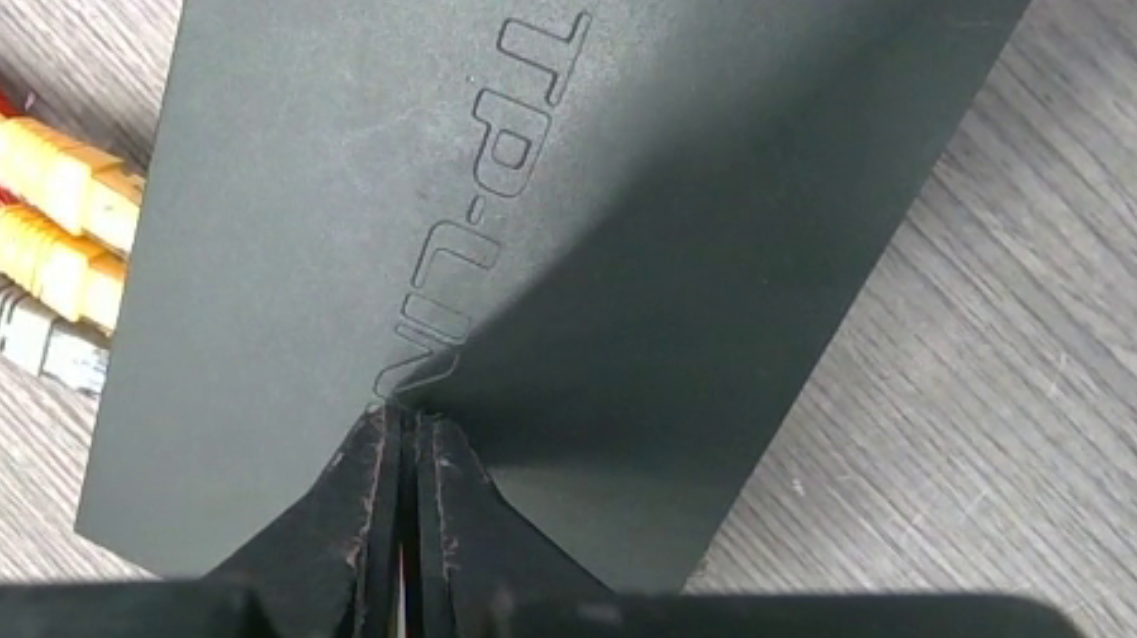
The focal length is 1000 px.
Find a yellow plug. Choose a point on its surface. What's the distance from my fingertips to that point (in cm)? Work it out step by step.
Where the fingertips would meet: pixel (410, 442), depth ≈ 14.9 cm
Yellow plug: pixel (67, 178), depth ≈ 16.7 cm
Forward = object depth − fingertip depth = 16.7 − 14.9 = 1.8 cm
Right of the fingertips ≈ -5.8 cm
Down from the fingertips ≈ -4.2 cm
Total distance = √(forward² + right² + down²) = √(1.8² + (-5.8)² + (-4.2)²) = 7.4 cm
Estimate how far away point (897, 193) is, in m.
0.118
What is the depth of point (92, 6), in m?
0.184
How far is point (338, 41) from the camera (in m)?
0.133
